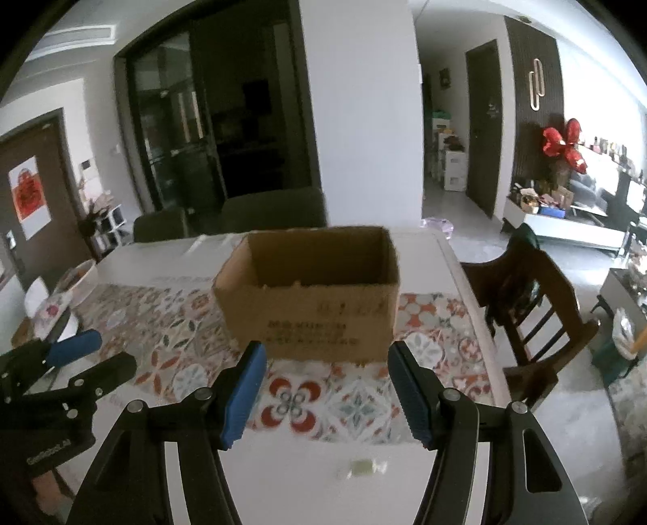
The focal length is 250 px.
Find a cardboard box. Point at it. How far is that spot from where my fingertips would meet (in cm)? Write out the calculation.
Where the fingertips would meet: at (329, 346), depth: about 12.9 cm
Cardboard box: at (311, 295), depth: about 27.5 cm
Forward = object depth - fingertip depth = 27.5 - 12.9 = 14.6 cm
Right of the fingertips: about -1.8 cm
Down from the fingertips: about -1.8 cm
Straight-line distance = sqrt(forward^2 + right^2 + down^2) = sqrt(14.6^2 + (-1.8)^2 + (-1.8)^2) = 14.8 cm
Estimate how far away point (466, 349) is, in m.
0.34
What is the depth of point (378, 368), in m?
0.34
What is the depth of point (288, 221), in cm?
76.7
